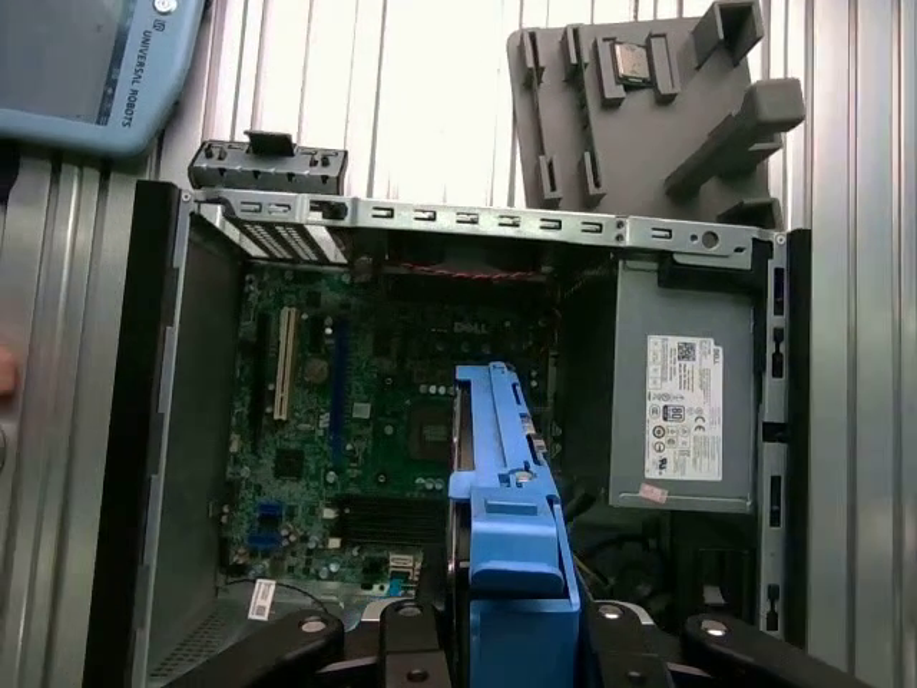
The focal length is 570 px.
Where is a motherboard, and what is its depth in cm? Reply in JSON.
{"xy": [357, 414], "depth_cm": 43.5}
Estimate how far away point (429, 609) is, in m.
0.110
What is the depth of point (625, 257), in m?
0.312
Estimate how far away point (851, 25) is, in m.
0.504
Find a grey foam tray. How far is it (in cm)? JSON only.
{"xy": [646, 99], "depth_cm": 48.0}
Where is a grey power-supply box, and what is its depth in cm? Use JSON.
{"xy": [681, 400], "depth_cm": 30.7}
